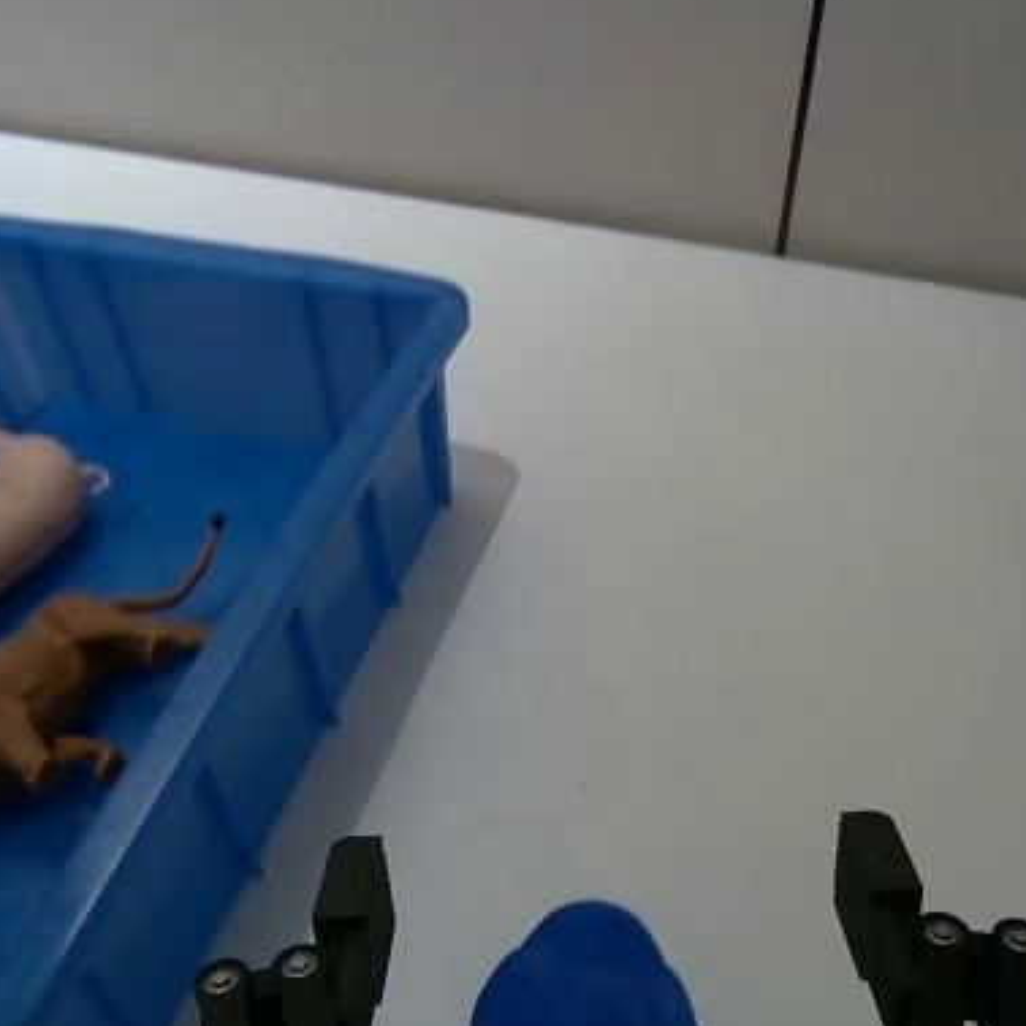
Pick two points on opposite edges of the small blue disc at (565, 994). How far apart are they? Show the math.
Physical span ≈ 4.3 cm
Endpoints: (475, 1006), (680, 981)
Span in the image = √((680 − 475)² + (1006 − 981)²) = 207 px
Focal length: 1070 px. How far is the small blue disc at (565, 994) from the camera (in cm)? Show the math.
Depth = focal length × physical span ÷ span in the image = 1070 × 4.3 ÷ 207 = 22.2 cm
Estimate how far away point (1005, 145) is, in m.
0.414
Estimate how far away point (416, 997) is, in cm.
24.4
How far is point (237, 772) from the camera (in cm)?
24.1
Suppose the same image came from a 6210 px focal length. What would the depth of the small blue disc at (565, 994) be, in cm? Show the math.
Depth = focal length × physical span ÷ span in the image = 6210 × 4.3 ÷ 207 = 129.0 cm
